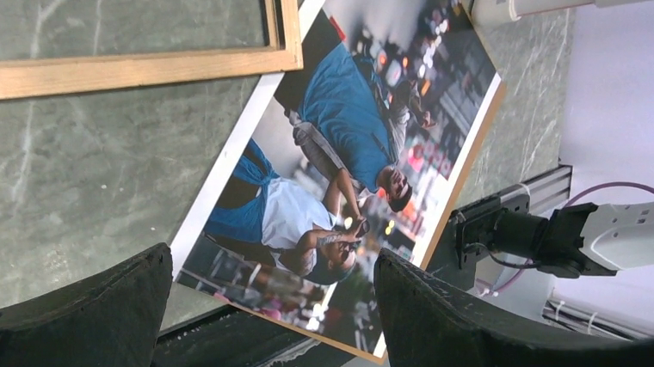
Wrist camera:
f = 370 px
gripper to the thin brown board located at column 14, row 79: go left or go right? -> Confirmed: left.
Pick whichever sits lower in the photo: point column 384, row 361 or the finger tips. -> Point column 384, row 361 is lower in the photo.
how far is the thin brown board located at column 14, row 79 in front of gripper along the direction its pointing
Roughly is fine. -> About 10 centimeters along the axis.
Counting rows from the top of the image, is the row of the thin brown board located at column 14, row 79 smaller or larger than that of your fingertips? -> The row number is smaller for the thin brown board located at column 14, row 79.
